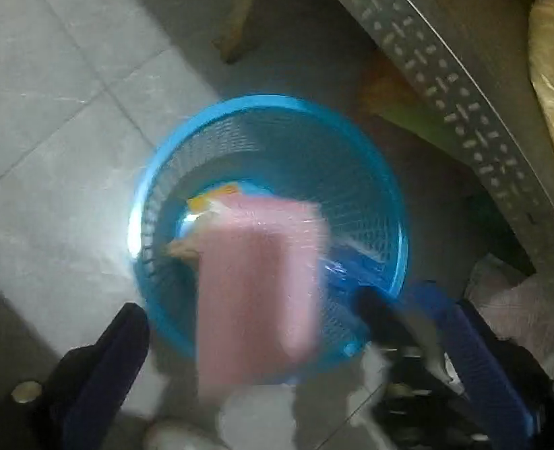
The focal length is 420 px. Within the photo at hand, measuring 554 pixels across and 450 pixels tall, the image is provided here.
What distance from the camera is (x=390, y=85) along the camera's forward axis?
509 mm

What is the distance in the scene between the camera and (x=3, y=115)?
49.6cm

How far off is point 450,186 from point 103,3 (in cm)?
65.1

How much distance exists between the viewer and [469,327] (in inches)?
3.96

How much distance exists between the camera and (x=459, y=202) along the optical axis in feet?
2.216

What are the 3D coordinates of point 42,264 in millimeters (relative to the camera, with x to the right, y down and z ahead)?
(-322, 58, 505)

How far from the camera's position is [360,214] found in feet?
1.422

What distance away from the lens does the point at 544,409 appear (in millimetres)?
67

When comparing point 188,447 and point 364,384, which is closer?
point 188,447

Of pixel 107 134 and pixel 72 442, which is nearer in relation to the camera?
pixel 72 442

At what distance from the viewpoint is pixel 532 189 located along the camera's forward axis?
0.876ft

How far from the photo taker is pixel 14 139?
1.643 ft

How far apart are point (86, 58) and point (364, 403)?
2.262 ft

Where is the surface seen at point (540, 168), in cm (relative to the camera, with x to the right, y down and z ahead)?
(19.0, -3.9, 25.6)

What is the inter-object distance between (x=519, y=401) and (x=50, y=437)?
0.095 m

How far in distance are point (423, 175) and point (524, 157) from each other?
411mm

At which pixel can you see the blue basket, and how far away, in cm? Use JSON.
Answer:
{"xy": [161, 187], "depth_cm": 37.7}

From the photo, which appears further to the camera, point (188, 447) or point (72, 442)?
point (188, 447)

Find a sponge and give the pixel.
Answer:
(259, 295)
